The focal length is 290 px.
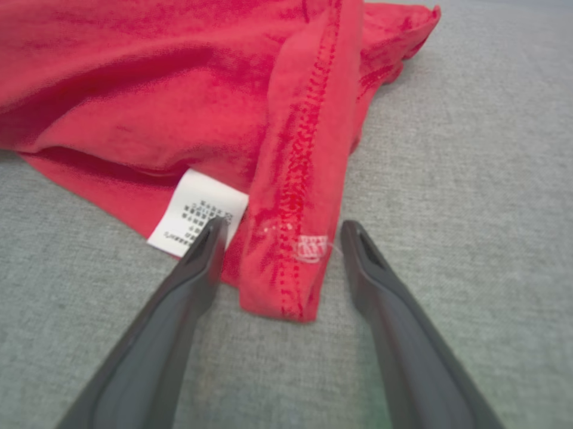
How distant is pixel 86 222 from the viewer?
10.8cm

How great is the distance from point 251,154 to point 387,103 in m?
0.086

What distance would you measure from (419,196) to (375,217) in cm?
2.0

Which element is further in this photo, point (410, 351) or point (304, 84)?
point (304, 84)

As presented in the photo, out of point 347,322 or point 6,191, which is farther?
point 6,191

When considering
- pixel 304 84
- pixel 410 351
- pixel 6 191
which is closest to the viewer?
pixel 410 351

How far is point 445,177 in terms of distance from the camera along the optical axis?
115 mm

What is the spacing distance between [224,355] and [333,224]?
5.0 cm

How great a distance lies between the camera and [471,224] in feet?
0.340

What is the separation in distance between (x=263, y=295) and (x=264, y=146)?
4.2 cm

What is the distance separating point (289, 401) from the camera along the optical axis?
78mm

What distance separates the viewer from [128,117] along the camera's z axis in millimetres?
96

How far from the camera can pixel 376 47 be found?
0.403 ft

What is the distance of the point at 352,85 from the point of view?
9.2cm

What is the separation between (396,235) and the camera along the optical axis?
0.102 m

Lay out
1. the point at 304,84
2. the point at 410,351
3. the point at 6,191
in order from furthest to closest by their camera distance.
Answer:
the point at 6,191 → the point at 304,84 → the point at 410,351

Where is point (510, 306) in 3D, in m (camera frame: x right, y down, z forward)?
(0.069, 0.028, 0.088)

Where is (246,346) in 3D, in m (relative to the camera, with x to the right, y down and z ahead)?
(-0.012, 0.039, 0.086)

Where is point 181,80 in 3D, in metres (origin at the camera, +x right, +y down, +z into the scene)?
(-0.036, -0.046, 0.099)

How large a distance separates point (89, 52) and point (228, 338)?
0.106m

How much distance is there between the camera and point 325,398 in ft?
0.258

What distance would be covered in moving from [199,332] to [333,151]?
0.068m

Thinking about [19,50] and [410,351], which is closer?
[410,351]
